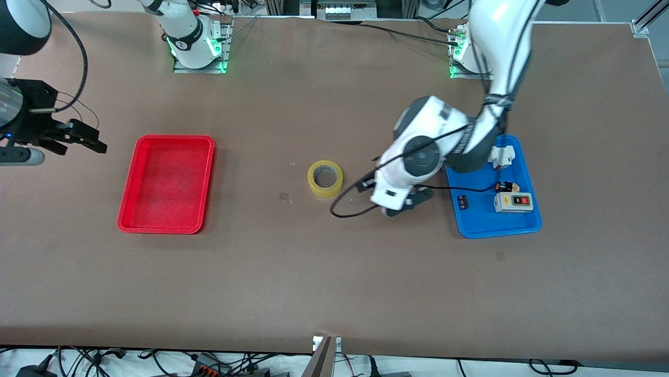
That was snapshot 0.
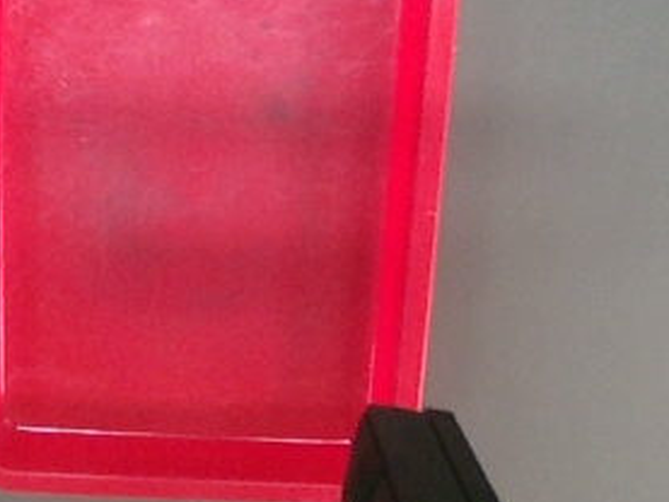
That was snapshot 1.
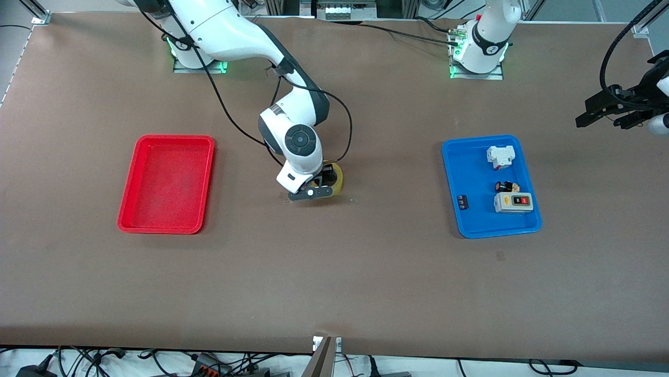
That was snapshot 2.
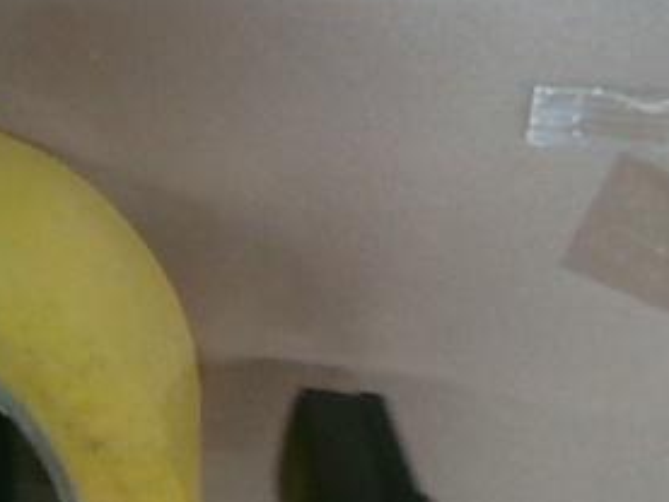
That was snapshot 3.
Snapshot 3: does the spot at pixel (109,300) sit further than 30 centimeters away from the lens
nope
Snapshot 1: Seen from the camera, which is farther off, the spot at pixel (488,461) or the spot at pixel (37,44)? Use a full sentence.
Ranking the spot at pixel (488,461) and the spot at pixel (37,44) by depth, the farther comes out as the spot at pixel (488,461).
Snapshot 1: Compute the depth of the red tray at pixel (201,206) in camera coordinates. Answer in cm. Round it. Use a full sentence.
The camera sees the red tray at pixel (201,206) at a depth of 53 centimeters.
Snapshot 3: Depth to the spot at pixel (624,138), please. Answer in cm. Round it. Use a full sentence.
The spot at pixel (624,138) has a depth from the camera of 17 centimeters.
